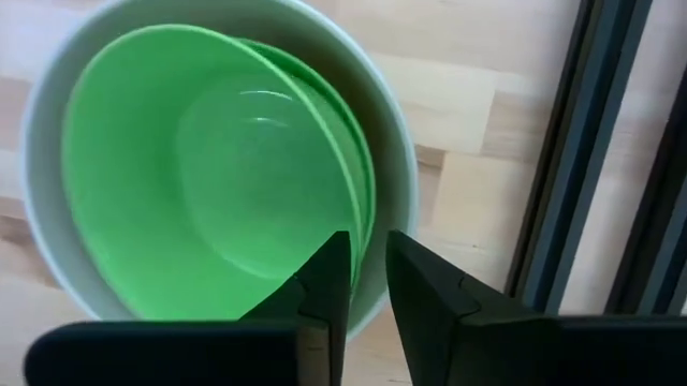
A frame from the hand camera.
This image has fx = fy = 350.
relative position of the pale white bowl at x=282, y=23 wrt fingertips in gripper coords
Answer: Looks like 3.2 centimetres left, 6.8 centimetres up and 4.4 centimetres forward.
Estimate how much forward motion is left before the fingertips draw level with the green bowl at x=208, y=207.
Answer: 5.9 centimetres more.
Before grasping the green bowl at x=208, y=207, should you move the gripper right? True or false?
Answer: false
